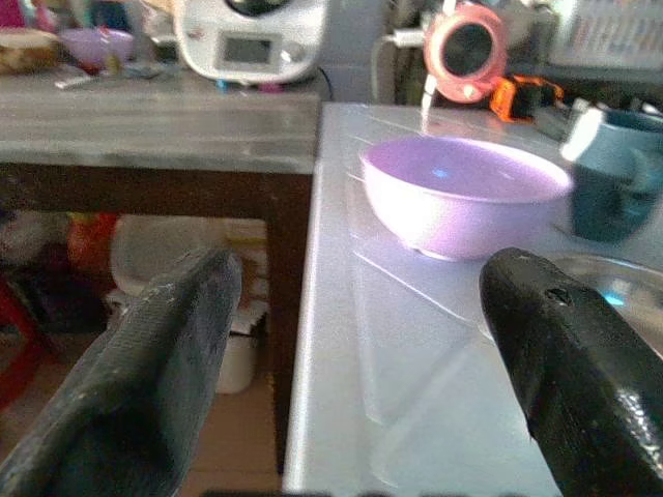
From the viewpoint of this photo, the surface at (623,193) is 29.6 cm away.
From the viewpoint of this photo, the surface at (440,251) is 28.1 cm away.
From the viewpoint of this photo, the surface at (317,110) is 69.9 cm away.
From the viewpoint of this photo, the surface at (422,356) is 21.4 cm away.
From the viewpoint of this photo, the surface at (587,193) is 31.5 cm away.
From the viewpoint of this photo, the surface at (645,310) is 25.3 cm away.
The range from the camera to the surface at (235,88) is 81.0 cm.
